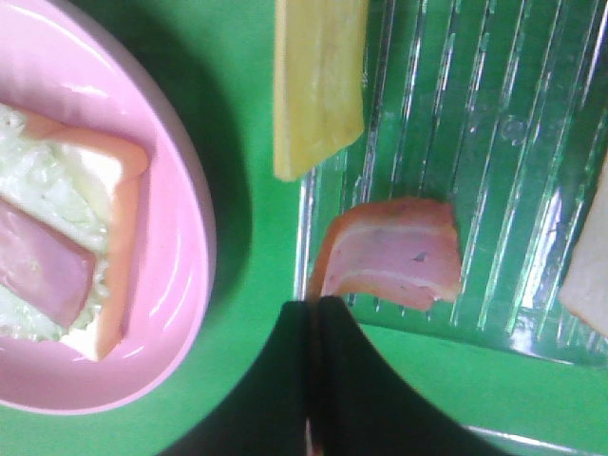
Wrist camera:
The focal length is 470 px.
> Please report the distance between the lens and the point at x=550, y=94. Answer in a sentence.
The point at x=550, y=94 appears at a camera distance of 16.5 centimetres.
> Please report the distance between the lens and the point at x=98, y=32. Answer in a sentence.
The point at x=98, y=32 appears at a camera distance of 16.2 centimetres.
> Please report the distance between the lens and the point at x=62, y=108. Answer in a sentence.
The point at x=62, y=108 appears at a camera distance of 20.4 centimetres.
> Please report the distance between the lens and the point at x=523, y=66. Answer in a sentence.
The point at x=523, y=66 appears at a camera distance of 16.4 centimetres.
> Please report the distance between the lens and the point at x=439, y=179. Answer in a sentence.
The point at x=439, y=179 appears at a camera distance of 18.4 centimetres.
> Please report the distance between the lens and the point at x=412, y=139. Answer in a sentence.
The point at x=412, y=139 appears at a camera distance of 18.1 centimetres.
